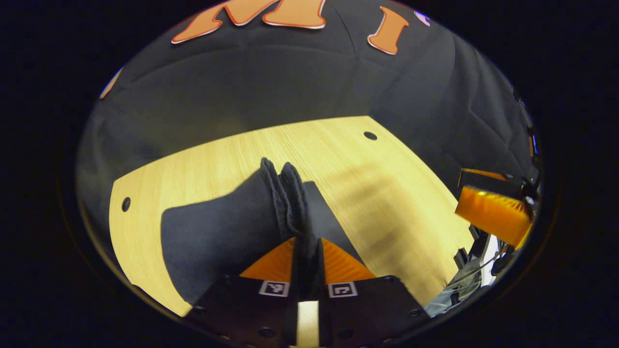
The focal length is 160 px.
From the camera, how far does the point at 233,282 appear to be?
0.188ft

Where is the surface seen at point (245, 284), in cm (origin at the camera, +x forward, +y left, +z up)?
(5.8, 3.3, -6.4)

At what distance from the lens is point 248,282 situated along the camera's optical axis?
0.196ft

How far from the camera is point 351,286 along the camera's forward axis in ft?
0.197

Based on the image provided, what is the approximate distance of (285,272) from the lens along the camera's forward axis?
0.079 m

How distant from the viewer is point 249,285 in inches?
2.28

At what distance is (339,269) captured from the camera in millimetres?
83

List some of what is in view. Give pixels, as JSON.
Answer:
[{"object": "light wooden table", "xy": [387, 193]}, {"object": "dark jeans", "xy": [217, 227]}]

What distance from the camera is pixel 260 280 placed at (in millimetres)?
66

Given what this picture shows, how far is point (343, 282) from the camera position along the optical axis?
0.213 ft
